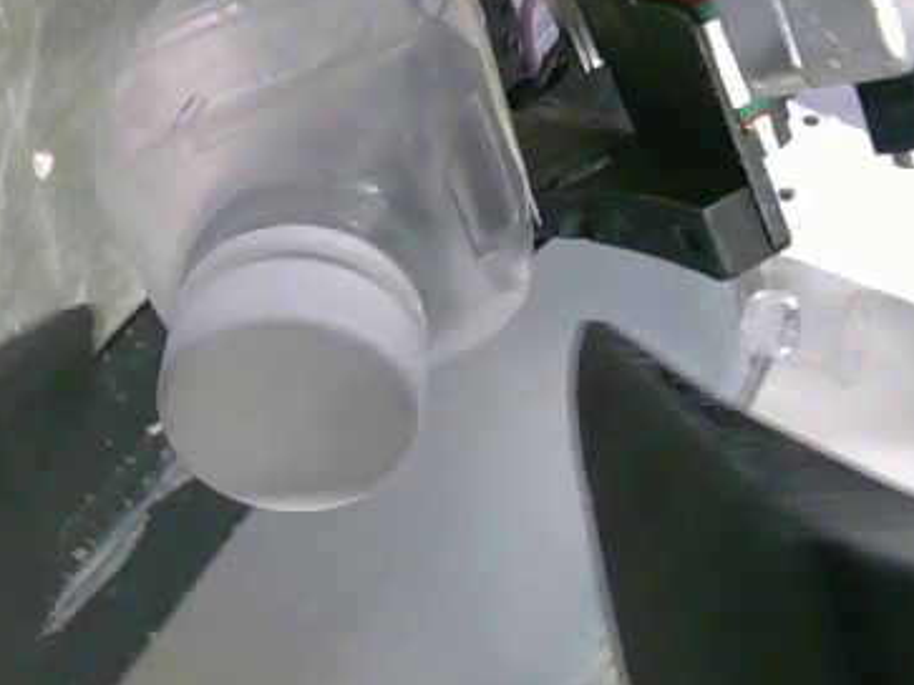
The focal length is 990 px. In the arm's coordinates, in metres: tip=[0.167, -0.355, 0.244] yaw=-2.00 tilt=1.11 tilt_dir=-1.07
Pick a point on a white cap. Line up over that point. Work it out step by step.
White cap: at (295, 348)
Where the gripper would land: (335, 332)
Offset right in the picture: about -0.012 m
Offset up in the picture: about 0.001 m
Picture right, in the arm's axes = (cos(yaw), sin(yaw)) = (cos(-2.00), sin(-2.00)) = (-0.416, -0.909)
Picture up, in the arm's axes = (-sin(yaw), cos(yaw)) = (0.909, -0.416)
Move = offset right * picture right + offset up * picture up = -0.012 * (-0.416, -0.909) + 0.001 * (0.909, -0.416) = (0.006, 0.010) m
New position = tip + move = (0.167, -0.355) + (0.006, 0.010) = (0.173, -0.345) m
Length of the move = sqrt(0.006^2 + 0.010^2) = 0.012 m
Lined up to begin with (within 0.02 m)? 0.012 < 0.02, so yes
